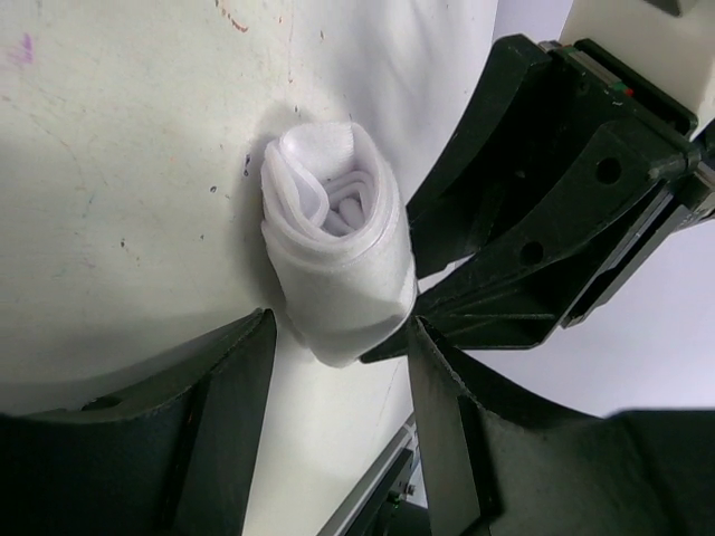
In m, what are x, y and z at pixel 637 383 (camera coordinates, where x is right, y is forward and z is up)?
(0.340, 0.522, -0.136)

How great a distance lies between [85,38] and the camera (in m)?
0.078

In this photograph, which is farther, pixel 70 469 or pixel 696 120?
pixel 696 120

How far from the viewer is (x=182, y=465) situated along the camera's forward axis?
0.076 meters

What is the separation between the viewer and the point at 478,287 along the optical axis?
15.0 centimetres

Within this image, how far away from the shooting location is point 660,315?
51.3 centimetres

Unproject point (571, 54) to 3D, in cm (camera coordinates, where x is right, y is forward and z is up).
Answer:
(6.9, 13.8, 6.9)

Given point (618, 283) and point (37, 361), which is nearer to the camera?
point (37, 361)

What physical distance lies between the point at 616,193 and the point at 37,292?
136 millimetres

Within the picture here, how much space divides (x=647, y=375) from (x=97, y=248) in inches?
23.74

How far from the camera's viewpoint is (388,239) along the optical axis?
0.127 meters

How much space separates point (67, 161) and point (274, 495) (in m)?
0.156

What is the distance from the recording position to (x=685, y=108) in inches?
4.82

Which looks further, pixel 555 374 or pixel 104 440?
pixel 555 374

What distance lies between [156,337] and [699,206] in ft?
0.484

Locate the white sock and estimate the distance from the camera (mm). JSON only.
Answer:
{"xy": [334, 257], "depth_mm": 120}

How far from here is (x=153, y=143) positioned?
9.6 centimetres

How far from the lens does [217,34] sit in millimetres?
108
